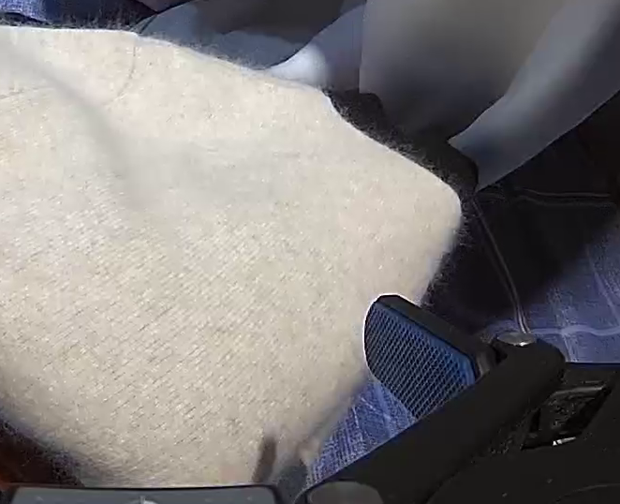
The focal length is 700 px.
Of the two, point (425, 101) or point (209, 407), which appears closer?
point (209, 407)

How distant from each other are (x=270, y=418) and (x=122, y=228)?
0.226 feet

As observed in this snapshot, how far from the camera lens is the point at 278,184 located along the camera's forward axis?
0.779 feet

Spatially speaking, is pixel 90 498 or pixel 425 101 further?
pixel 425 101

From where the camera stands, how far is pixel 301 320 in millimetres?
209

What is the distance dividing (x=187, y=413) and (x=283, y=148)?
4.35 inches

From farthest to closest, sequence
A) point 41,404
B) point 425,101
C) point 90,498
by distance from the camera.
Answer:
point 425,101 > point 41,404 > point 90,498

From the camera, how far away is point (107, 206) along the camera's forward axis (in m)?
0.195

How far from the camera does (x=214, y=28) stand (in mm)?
455

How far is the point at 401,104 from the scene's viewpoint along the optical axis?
0.301 metres

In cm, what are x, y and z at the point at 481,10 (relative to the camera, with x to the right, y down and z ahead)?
(6.5, -8.4, 23.9)

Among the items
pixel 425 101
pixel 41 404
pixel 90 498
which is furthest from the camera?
pixel 425 101

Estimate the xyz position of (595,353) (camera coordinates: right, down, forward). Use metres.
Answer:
(0.199, 0.075, 0.454)

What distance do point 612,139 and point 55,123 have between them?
0.604 metres

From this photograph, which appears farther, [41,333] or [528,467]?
[41,333]

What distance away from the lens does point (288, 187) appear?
23.8 cm

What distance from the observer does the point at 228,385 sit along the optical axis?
190 mm

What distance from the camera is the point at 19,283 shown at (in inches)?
6.78

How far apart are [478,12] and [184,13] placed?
10.09 inches

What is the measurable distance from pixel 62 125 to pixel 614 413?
180mm

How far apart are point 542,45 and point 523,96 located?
0.082 ft

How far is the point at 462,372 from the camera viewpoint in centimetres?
10.2

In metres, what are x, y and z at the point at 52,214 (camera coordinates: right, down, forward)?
(-0.071, -0.009, 0.186)
